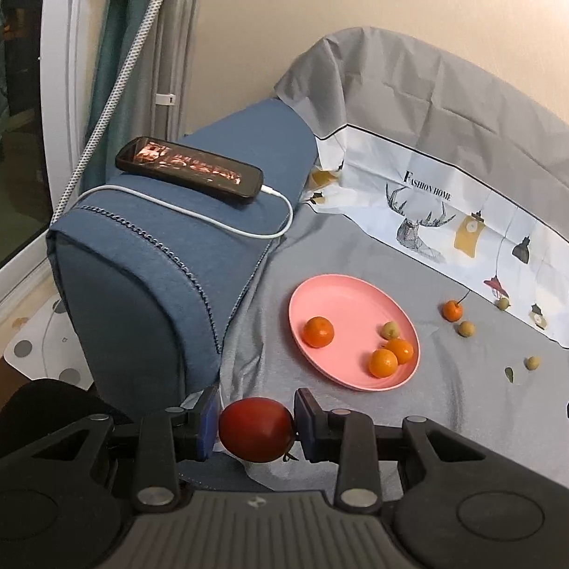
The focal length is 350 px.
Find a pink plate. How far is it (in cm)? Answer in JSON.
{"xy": [328, 298], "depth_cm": 51.3}
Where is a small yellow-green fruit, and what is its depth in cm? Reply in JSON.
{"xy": [390, 330], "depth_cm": 48.2}
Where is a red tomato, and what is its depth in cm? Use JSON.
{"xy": [257, 429], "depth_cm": 12.4}
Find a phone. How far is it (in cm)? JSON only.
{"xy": [188, 168], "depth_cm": 35.6}
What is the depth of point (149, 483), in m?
0.064
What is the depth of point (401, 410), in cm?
41.5
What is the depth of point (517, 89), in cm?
56.8
